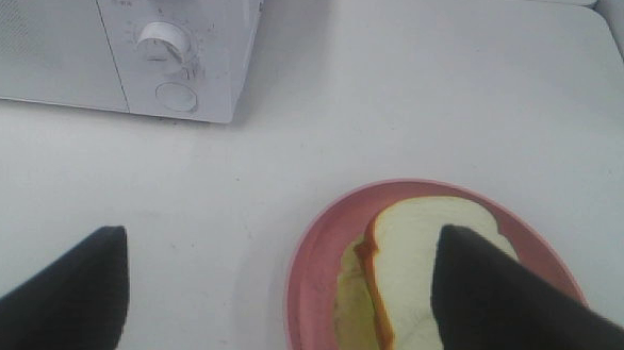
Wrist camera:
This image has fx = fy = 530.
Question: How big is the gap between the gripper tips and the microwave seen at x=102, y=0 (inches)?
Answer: 12.3 in

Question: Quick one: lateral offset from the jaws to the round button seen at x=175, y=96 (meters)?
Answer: left: 0.084 m

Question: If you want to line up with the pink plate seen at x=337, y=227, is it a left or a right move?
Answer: right

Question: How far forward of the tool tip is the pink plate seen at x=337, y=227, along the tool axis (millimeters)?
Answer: 253 mm

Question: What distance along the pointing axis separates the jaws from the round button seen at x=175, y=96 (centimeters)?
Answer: 32.9 cm

